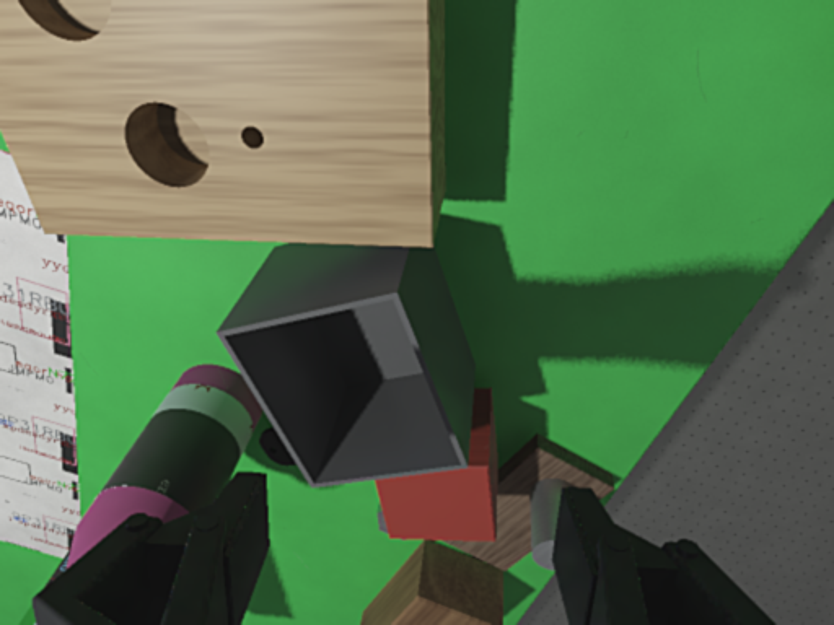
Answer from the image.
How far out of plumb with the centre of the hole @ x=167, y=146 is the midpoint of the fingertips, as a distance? about 109 mm
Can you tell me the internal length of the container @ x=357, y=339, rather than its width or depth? about 74 mm
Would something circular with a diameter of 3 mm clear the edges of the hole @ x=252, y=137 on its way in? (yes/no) yes
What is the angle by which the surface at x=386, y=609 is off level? about 90°
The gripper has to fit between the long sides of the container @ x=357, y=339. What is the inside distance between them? about 60 mm
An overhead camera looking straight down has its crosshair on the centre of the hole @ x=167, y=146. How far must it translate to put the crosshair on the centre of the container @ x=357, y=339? about 99 mm
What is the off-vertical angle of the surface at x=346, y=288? about 0°
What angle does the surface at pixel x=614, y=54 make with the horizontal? about 0°
